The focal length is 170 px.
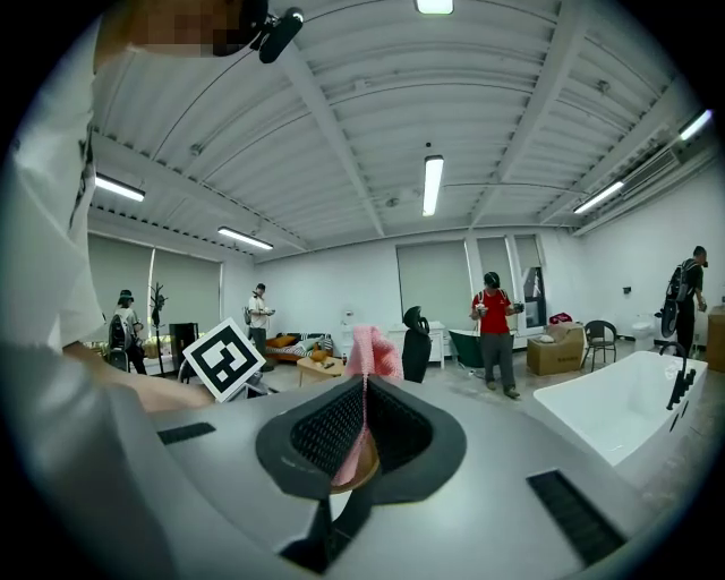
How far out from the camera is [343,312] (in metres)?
3.80

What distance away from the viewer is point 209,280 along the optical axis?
134.00 inches

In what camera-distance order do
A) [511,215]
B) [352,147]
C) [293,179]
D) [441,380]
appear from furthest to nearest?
1. [511,215]
2. [441,380]
3. [293,179]
4. [352,147]

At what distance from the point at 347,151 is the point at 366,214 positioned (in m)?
1.57

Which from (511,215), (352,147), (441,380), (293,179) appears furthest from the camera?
(511,215)

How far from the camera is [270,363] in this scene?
330.2 cm

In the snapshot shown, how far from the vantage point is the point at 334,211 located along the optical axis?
2802 millimetres

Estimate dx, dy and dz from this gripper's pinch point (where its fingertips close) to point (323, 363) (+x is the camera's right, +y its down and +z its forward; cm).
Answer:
(-61.9, 99.1, 221.0)

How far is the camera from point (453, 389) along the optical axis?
6.573 feet

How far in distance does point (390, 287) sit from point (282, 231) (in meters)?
2.53

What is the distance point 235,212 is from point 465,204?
3900 mm

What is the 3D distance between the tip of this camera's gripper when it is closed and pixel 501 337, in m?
2.31

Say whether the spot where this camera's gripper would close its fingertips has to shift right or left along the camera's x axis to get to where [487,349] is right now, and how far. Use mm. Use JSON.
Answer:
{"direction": "right", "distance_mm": 1510}

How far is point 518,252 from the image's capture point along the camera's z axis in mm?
3091

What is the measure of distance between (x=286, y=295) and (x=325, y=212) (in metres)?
2.44

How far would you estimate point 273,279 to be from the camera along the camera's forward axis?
4.31 meters

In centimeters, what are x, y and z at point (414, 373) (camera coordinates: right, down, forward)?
(30.3, 53.0, 101.5)

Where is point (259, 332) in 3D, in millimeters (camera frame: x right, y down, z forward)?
(-2096, 819, 2985)

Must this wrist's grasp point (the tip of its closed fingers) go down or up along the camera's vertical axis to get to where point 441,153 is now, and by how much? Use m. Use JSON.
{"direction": "up", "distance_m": 1.689}

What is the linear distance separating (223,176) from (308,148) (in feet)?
3.82

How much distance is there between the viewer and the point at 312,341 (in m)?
3.61

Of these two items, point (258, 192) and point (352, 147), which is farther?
point (258, 192)

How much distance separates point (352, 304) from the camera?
376.8 centimetres

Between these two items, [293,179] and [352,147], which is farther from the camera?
[293,179]

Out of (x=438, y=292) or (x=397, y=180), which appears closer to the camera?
(x=397, y=180)

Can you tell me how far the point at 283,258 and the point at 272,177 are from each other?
110.06 inches

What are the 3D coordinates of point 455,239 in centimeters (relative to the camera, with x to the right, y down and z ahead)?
(194.8, -112.2, 341.0)
